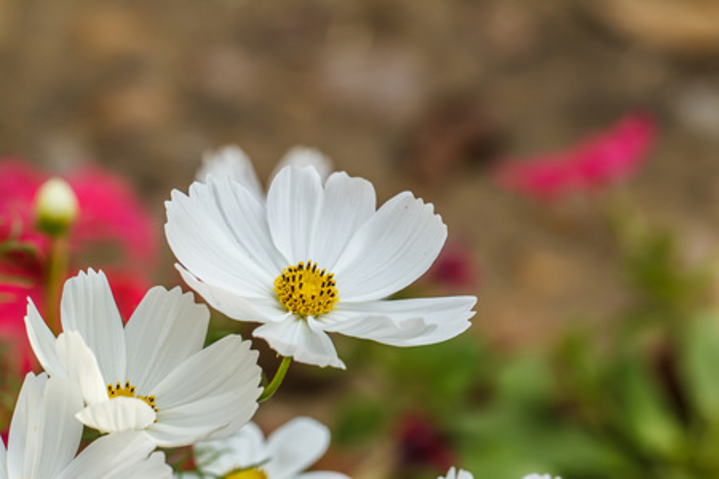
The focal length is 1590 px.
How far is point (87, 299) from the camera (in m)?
0.32
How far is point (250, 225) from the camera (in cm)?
35.7
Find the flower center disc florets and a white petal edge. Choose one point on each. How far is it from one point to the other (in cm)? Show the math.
Flower center disc florets: at (307, 289), depth ≈ 34.8 cm
White petal edge: at (405, 320), depth ≈ 32.3 cm
Offset in the image plane ≈ 2.1 cm
Depth offset = 34.8 - 32.3 = 2.5 cm
Total distance = √(offset in the image plane² + depth offset²) = √(2.1² + 2.5²) = 3.3 cm
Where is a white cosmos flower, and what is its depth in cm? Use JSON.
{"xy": [315, 262], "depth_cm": 36.2}
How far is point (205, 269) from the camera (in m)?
0.34
